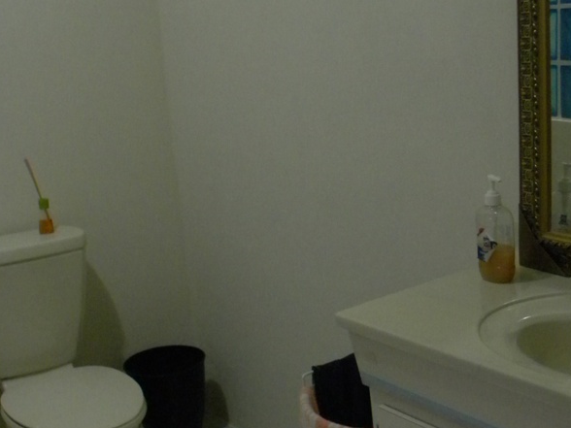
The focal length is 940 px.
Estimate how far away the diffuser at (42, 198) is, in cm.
304.6
